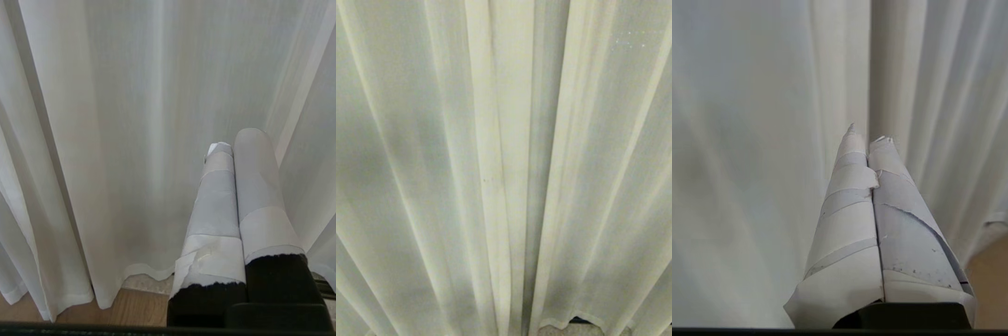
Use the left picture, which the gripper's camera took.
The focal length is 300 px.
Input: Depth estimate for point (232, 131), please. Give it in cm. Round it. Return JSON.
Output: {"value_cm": 55}
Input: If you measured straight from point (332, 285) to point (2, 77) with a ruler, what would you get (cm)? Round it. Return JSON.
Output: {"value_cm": 108}
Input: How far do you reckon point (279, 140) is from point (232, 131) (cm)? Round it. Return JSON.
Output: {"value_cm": 9}
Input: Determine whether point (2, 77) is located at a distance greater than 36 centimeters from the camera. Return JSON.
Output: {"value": true}
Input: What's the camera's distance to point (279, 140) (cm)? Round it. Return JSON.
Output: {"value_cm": 51}
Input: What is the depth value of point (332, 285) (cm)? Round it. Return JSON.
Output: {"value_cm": 95}
